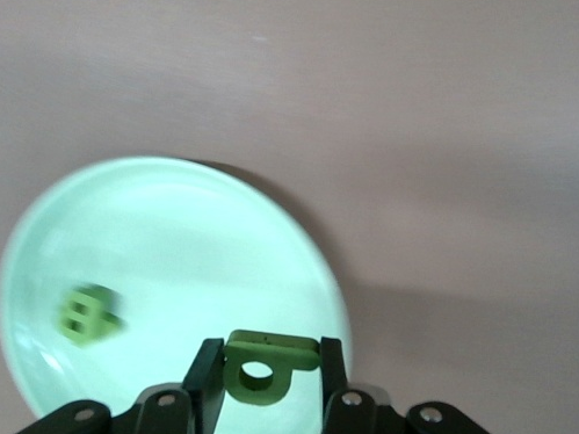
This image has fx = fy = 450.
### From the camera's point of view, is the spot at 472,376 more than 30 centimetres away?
no

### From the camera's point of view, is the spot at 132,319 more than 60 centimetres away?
no

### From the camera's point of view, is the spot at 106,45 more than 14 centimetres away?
yes

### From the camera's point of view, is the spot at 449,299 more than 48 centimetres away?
no

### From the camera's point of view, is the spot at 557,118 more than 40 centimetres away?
no

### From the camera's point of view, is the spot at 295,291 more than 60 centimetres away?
no

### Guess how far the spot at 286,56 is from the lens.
23.3 centimetres

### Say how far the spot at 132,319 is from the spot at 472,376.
20.1 centimetres

